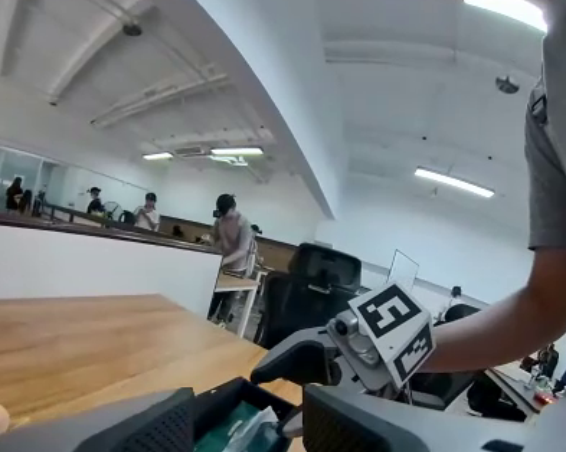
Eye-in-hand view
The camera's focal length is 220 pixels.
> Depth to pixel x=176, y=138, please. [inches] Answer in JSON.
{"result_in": 200.7}
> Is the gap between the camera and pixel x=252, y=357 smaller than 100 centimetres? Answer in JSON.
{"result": true}
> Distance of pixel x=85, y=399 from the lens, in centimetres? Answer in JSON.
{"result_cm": 18.7}
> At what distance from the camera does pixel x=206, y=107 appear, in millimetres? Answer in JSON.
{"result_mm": 3735}
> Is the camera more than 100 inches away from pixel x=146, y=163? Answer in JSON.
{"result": true}
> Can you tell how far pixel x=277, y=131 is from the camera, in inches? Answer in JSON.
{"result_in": 77.5}
